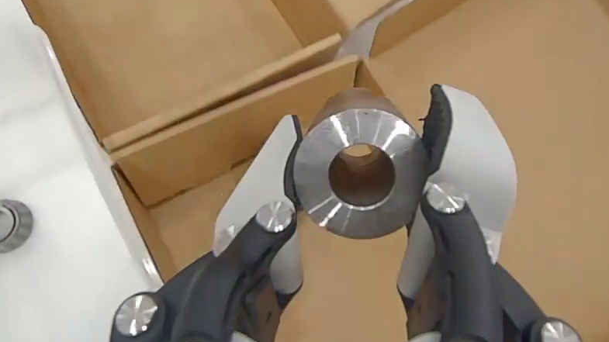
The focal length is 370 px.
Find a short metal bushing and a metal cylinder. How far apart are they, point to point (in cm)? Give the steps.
Short metal bushing: pixel (2, 226), depth ≈ 25.9 cm
Metal cylinder: pixel (347, 143), depth ≈ 10.7 cm
Offset across the image ≈ 26.4 cm
Depth offset = 25.9 - 10.7 = 15.2 cm
Distance = √(offset across the image² + depth offset²) = √(26.4² + 15.2²) = 30.5 cm
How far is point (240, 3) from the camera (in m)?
0.38
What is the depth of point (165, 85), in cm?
32.7
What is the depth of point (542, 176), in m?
0.28
